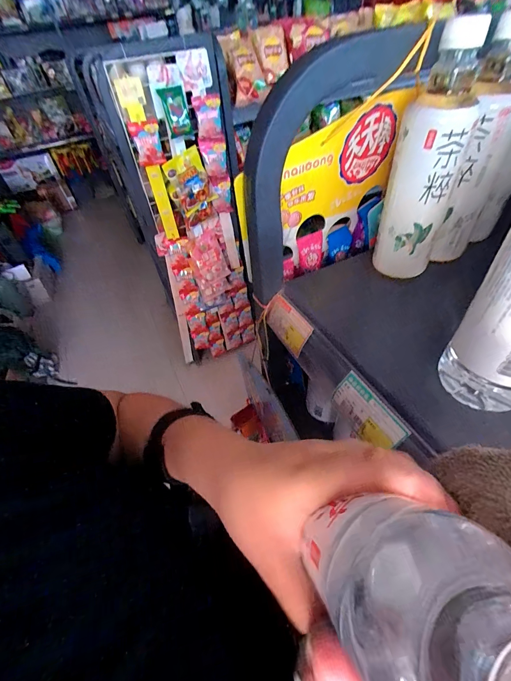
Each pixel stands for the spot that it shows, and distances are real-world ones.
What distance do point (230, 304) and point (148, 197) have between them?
2.075 ft

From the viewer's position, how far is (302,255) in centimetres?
40.3

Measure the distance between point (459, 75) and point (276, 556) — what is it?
37.4 centimetres

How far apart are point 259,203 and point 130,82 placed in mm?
1040

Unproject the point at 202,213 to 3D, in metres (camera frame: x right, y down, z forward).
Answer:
(-0.224, -0.535, 1.294)

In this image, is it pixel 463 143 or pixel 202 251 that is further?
pixel 202 251

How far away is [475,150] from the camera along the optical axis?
29.3cm

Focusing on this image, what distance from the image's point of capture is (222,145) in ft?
3.997

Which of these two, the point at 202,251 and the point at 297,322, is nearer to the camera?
the point at 297,322

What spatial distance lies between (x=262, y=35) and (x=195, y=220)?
0.729m

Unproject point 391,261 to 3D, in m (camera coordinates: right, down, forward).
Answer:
(0.158, -0.091, 0.357)

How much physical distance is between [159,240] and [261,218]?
1.133 meters

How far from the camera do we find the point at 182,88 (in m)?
1.056

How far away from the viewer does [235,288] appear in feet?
5.243

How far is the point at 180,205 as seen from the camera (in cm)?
123.2

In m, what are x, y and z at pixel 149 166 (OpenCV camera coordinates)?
(-0.377, -0.616, 1.091)

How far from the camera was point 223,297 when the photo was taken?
161.4 centimetres

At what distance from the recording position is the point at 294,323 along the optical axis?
34.9 cm

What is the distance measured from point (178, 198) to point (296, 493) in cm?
124.3

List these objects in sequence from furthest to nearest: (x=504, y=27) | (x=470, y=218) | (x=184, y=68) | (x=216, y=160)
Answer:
(x=216, y=160) > (x=184, y=68) > (x=470, y=218) > (x=504, y=27)

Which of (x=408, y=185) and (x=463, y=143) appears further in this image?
(x=408, y=185)

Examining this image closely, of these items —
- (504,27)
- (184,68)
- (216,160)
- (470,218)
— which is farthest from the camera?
(216,160)

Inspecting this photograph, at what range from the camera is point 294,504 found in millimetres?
161
